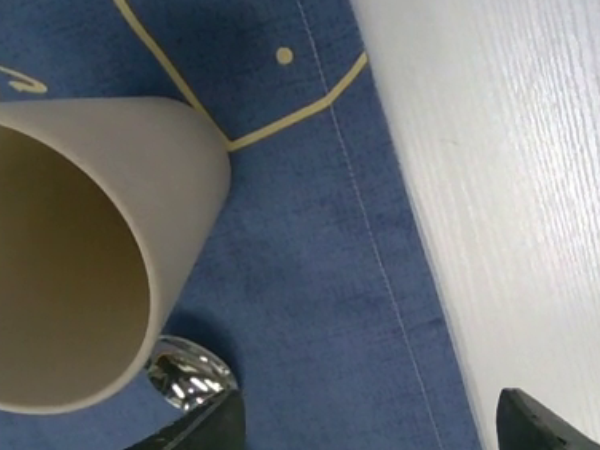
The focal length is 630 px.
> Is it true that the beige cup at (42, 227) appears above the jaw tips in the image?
yes
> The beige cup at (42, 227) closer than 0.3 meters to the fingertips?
yes
